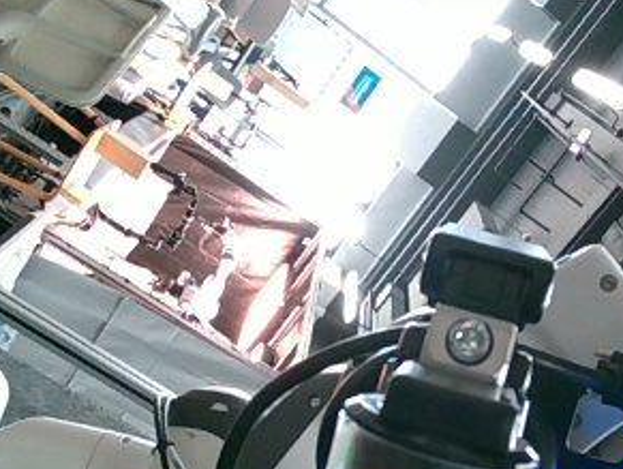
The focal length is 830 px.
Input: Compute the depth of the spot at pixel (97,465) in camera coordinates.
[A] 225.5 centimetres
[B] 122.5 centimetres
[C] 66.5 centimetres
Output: C
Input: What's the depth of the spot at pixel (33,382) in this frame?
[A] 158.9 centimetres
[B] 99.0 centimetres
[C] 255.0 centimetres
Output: A
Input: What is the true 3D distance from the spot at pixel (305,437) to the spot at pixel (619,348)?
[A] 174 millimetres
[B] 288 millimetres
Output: A
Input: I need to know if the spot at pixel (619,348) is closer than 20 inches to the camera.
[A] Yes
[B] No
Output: A
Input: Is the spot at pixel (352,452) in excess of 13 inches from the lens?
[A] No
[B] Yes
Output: A
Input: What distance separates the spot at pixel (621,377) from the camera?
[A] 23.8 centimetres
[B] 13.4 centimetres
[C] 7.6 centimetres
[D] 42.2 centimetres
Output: A
